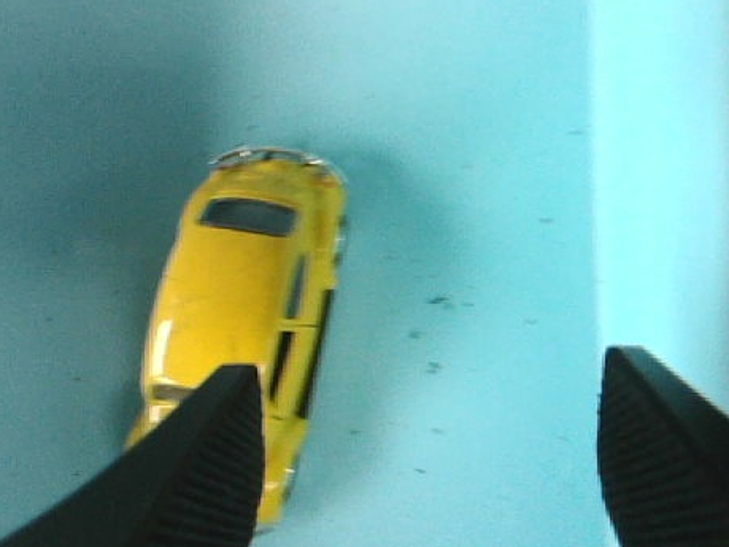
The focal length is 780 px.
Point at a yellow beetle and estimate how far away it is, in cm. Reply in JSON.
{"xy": [251, 267], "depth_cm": 20.6}
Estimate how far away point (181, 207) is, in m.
0.246
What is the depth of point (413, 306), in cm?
23.8
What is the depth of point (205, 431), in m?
0.093
